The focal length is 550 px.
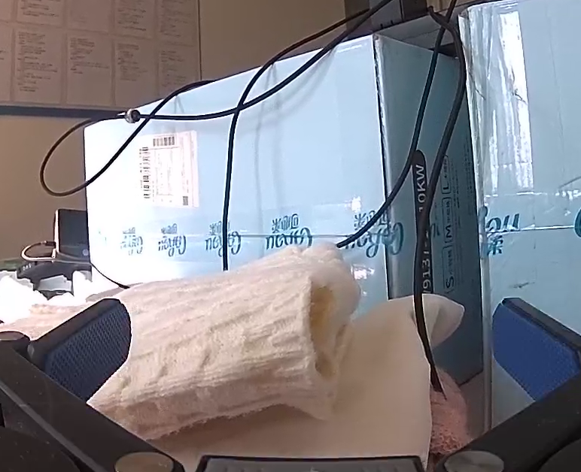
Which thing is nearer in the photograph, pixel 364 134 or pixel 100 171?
pixel 364 134

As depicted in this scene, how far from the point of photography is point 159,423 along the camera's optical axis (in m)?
0.195

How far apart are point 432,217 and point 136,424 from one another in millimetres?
279

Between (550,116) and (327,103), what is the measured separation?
16.6 cm

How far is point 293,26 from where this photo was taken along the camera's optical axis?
9.805ft

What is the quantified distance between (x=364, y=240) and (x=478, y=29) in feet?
0.530

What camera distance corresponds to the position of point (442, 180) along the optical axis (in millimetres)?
418

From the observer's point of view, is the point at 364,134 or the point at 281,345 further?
the point at 364,134

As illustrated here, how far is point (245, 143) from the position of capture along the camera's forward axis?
470 mm

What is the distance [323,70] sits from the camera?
0.401 metres

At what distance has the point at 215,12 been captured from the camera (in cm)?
259.0

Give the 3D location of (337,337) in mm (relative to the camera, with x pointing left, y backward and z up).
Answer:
(-17, -199, -36)

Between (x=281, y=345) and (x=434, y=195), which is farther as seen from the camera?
(x=434, y=195)

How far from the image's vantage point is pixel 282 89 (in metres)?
0.432

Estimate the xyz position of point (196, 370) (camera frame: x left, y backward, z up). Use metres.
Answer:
(0.033, -0.196, -0.048)

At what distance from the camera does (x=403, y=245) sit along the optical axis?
38.3 centimetres

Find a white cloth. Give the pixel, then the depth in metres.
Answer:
(387, 390), 0.202 metres

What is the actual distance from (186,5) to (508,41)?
8.040 ft
